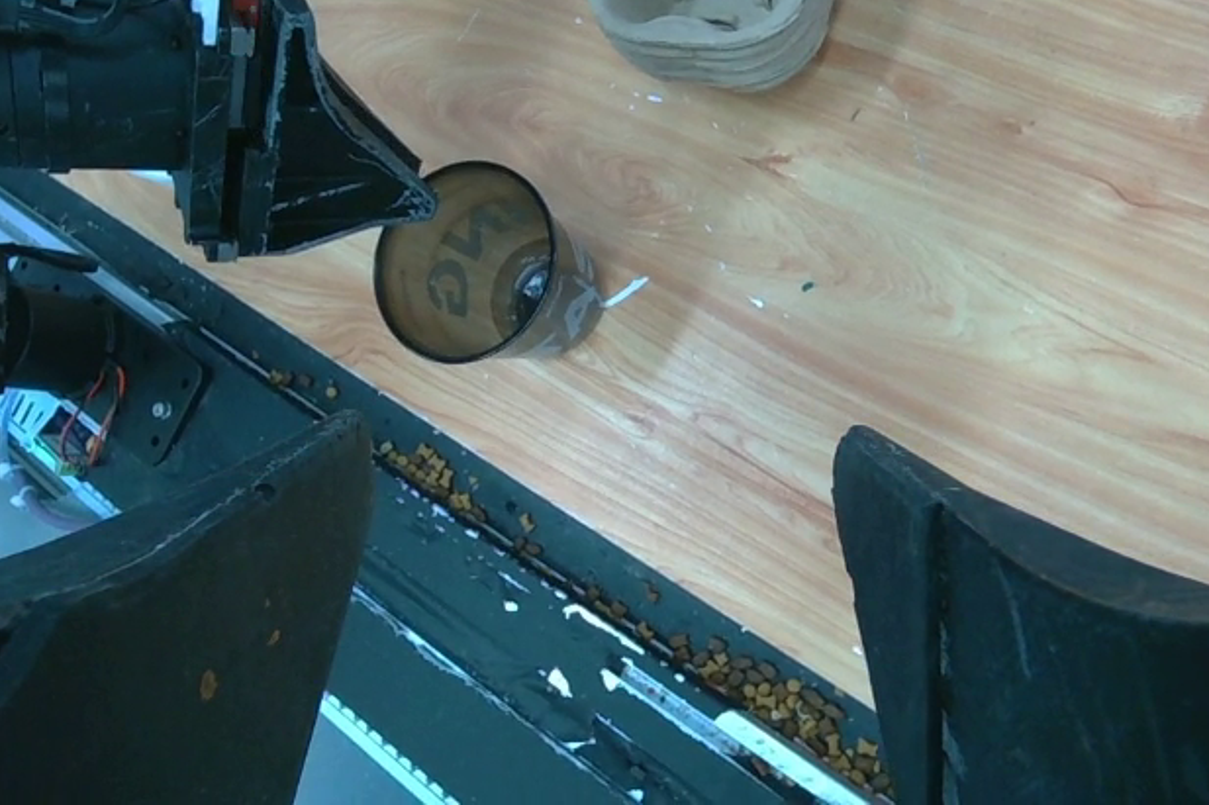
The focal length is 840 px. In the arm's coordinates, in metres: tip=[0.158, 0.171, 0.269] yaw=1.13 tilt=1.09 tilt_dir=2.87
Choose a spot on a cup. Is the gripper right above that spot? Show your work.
Cup: pixel (484, 277)
Spot straight below the gripper: (805, 468)
Error right in the picture: about -0.143 m
Error up in the picture: about 0.092 m
Picture right, in the arm's axes = (cos(yaw), sin(yaw)) = (cos(1.13), sin(1.13)) = (0.427, 0.904)
Picture up, in the arm's axes = (-sin(yaw), cos(yaw)) = (-0.904, 0.427)
Move = error right * picture right + error up * picture up = -0.143 * (0.427, 0.904) + 0.092 * (-0.904, 0.427) = (-0.144, -0.090) m
Target = tip + move = (0.158, 0.171) + (-0.144, -0.090) = (0.014, 0.081) m
Length of the move = sqrt((-0.144)^2 + (-0.090)^2) = 0.170 m
Lined up (within 0.02 m)? 0.170 >= 0.02, so no
